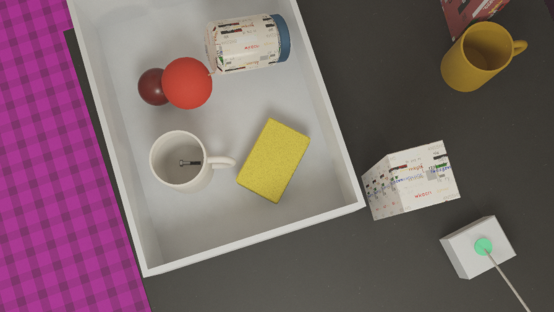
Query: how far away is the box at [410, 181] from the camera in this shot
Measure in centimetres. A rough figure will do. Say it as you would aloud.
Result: Sixty-seven centimetres
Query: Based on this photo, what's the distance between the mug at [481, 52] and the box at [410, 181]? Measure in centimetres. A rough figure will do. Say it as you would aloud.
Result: Thirty-four centimetres
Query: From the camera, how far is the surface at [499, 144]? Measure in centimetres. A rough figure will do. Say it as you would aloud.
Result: Eighty-nine centimetres
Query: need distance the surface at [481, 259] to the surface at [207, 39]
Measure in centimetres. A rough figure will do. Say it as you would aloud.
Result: Forty-nine centimetres
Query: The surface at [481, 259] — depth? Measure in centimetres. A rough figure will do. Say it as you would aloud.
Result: Eighty-two centimetres
